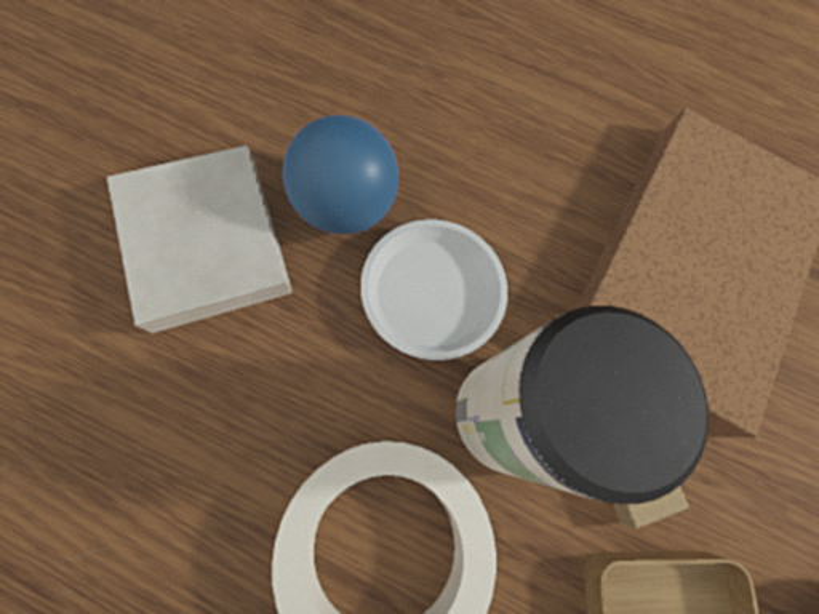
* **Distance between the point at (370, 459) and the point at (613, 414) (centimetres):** 12.7
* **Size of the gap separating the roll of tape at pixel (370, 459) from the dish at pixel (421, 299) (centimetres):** 4.7
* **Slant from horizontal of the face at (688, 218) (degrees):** 0
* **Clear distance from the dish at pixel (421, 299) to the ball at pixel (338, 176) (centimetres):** 1.0
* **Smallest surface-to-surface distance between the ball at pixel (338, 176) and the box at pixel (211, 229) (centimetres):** 1.6
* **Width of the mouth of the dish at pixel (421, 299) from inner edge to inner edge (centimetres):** 8.0
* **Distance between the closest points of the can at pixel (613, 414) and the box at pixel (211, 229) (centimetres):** 11.7
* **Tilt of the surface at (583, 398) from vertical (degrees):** 90
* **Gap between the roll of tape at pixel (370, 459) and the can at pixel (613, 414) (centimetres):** 1.3
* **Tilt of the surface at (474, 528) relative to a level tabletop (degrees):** 0
